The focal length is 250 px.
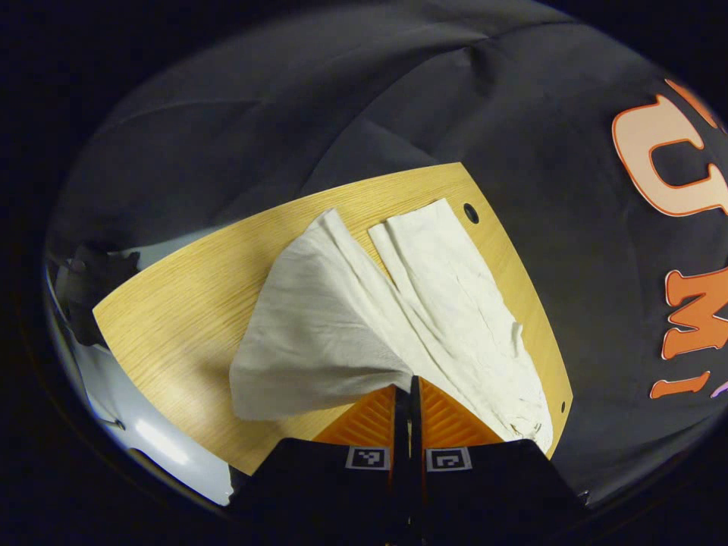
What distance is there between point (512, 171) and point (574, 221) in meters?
0.217

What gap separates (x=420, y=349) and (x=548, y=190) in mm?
518

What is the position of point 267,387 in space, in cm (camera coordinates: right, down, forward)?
(-9.4, 11.6, 18.9)

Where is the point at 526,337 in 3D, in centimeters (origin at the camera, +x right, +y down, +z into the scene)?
(40.3, 18.9, 49.0)

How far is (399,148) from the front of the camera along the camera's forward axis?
537mm

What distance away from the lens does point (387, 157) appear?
1.839 feet

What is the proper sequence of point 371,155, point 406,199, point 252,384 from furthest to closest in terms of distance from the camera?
point 371,155
point 406,199
point 252,384

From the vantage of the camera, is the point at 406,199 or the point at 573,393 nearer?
the point at 406,199

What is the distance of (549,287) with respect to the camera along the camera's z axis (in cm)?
56.1

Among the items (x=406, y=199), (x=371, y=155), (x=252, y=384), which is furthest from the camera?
(x=371, y=155)

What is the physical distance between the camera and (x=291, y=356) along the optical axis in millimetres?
204

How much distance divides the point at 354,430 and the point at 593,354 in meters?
0.896

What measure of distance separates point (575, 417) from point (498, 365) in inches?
32.43

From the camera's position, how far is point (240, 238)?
0.238 m

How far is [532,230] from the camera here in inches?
20.54

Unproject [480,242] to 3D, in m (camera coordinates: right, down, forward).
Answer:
(0.255, -0.079, 0.488)

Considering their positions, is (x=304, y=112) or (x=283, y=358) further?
(x=304, y=112)

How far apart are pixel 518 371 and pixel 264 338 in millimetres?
504

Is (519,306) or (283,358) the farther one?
(519,306)

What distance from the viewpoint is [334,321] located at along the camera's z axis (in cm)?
22.6

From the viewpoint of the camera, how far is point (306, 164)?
21.85 inches

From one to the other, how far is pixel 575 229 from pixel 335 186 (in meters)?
0.645

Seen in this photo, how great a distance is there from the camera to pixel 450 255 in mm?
395
